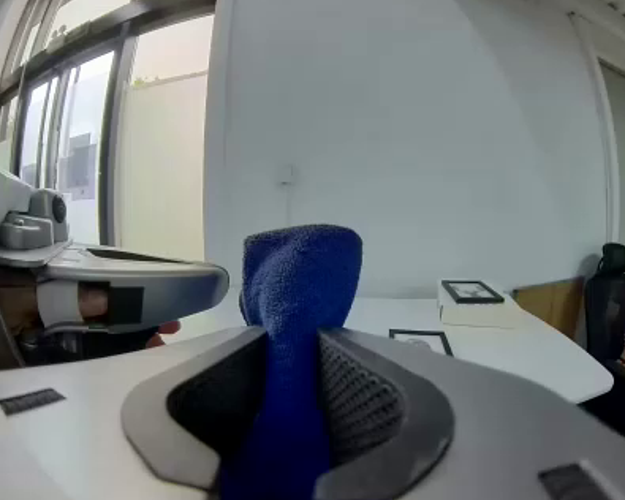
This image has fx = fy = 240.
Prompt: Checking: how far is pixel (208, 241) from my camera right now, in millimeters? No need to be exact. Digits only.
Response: 973

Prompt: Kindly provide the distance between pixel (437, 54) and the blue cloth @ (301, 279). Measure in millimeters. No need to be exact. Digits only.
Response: 1240

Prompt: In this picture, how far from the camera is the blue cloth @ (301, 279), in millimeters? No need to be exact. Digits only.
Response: 114

